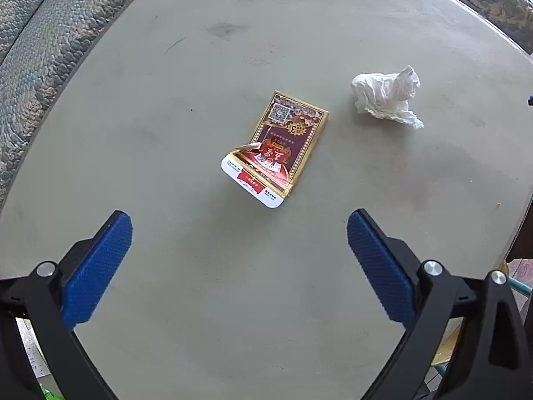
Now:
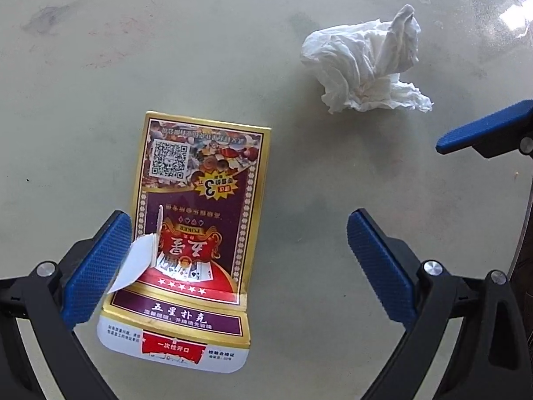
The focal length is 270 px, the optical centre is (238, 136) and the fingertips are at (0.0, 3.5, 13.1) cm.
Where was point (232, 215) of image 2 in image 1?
[299, 144]
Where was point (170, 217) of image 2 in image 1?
[271, 138]
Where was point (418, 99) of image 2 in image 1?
[414, 120]
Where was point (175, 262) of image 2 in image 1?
[265, 159]
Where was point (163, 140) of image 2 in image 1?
[279, 104]
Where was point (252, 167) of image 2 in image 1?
[315, 125]
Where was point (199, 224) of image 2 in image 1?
[283, 144]
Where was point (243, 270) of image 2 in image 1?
[295, 173]
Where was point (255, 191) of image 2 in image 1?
[313, 136]
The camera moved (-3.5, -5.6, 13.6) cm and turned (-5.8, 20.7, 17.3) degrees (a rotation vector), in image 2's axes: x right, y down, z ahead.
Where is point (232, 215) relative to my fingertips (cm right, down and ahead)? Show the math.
In image 1: (299, 144)
Lens distortion: small
Corrected for the turn = (299, 144) rotated by (5.8, -20.7, -17.3) degrees = (197, 113)
Disparity in y = 113 − 215 = -102 px
Pixels from centre = 113 − 136 = -23 px
Depth = (focal length × move down − pixels from centre × move ahead) / disparity = (270 × (-5.6) − (-23) × 13.6) / (-102) = (-1512 − (-312.8)) / (-102) = -1199.2 / (-102) = 11.8 cm
Right of the camera ≈ -0.3 cm
Down from the camera ≈ 3.6 cm
Offset = (right, down, depth) − fingertips = (-0.3, 3.6, 11.8) − (0.0, 3.5, 13.1) = (-0.3, 0.1, -1.3) cm
Between the fingers? yes
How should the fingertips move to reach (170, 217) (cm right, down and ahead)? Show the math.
In image 1: (271, 138)
Lens distortion: small
Corrected for the turn = (271, 138) rotated by (5.8, -20.7, -17.3) degrees = (168, 115)
Disparity in y = 115 − 217 = -102 px
Pixels from centre = 115 − 136 = -21 px
Depth = (focal length × move down − pixels from centre × move ahead) / disparity = (270 × (-5.6) − (-21) × 13.6) / (-102) = (-1512 − (-285.6)) / (-102) = -1226.4 / (-102) = 12.0 cm
Right of the camera ≈ -3.2 cm
Down from the camera ≈ 3.8 cm
Offset = (right, down, depth) − fingertips = (-3.2, 3.8, 12.0) − (0.0, 3.5, 13.1) = (-3.2, 0.3, -1.1) cm
Between the fingers? maybe
